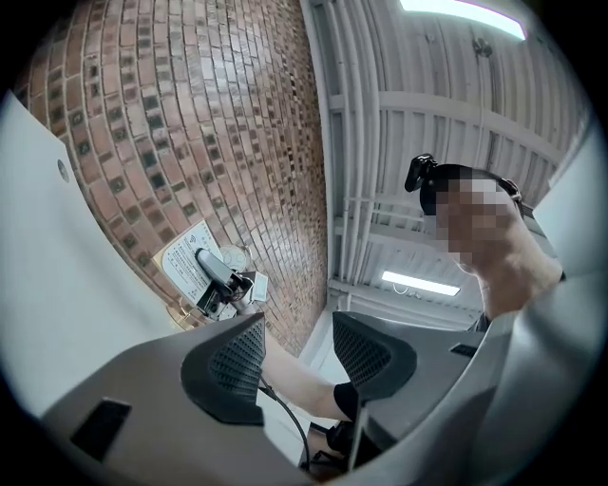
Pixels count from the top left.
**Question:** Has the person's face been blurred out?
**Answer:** Yes, it's pixelated.

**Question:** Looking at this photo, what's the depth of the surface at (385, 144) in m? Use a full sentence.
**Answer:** As far as I can tell, the surface at (385, 144) is 1.28 m from the camera.

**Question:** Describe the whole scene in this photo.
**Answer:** A fisheye view looks up past two dark, ridged gripper fingers in an indoor space with a patterned brick wall and a pale metal ceiling. A person with a blurred face and a device strapped to their head is on the right, and an arm reaches across the bottom. A sheet with printing on it and some small items are by the wall on the left.

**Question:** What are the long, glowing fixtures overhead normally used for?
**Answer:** Lighting the room.

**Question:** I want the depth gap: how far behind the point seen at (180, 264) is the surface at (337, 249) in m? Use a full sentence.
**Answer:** Seen from the camera, the surface at (337, 249) lies further off than the point seen at (180, 264) by about 2.06 m.

